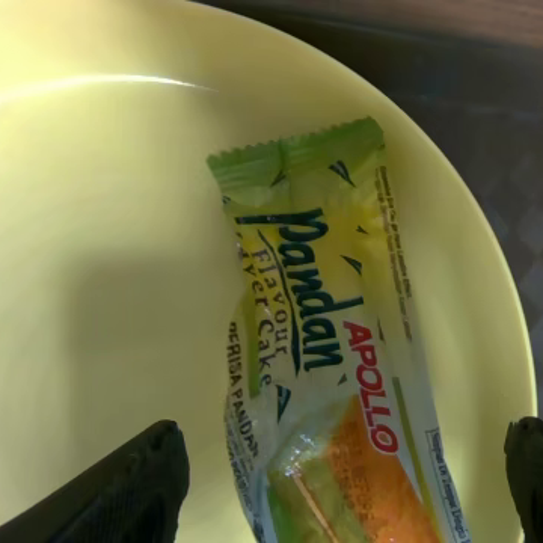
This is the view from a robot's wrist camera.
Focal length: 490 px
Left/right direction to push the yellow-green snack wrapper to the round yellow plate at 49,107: left.
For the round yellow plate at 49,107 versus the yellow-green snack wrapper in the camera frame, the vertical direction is up.
